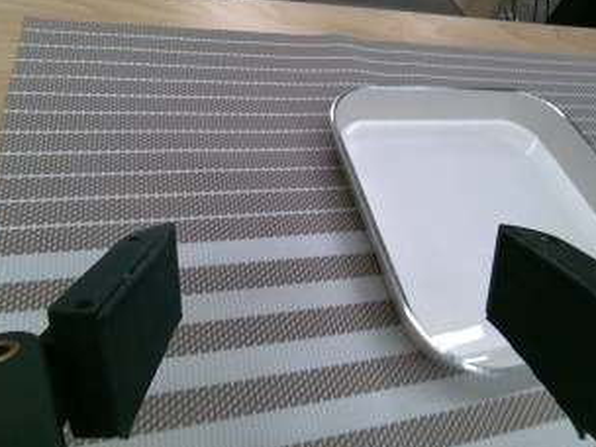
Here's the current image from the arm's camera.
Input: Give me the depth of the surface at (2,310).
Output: 0.143m.
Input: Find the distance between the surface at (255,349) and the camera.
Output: 0.153m.
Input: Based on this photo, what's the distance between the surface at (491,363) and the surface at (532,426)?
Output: 0.025m.
